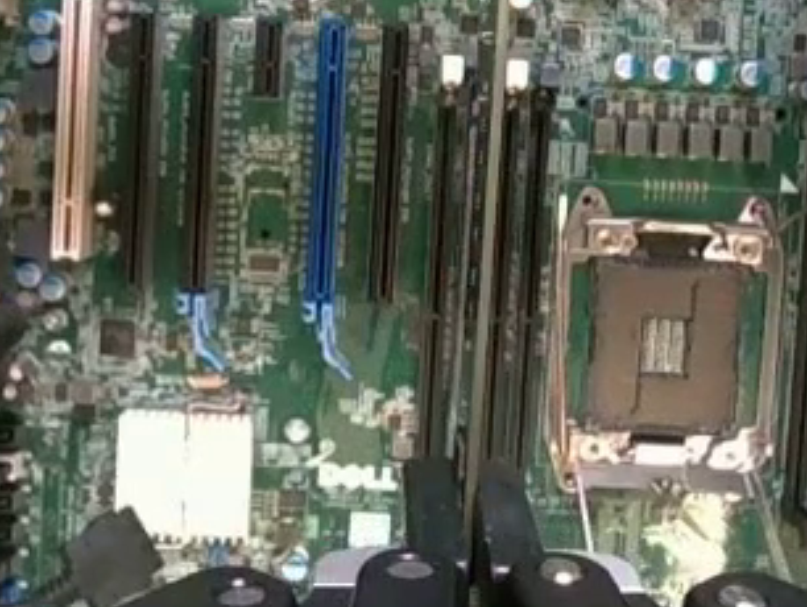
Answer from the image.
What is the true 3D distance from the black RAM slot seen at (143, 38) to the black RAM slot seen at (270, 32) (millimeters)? Around 40 millimetres, point to point.
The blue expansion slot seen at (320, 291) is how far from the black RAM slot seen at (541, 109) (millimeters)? About 93 millimetres apart.
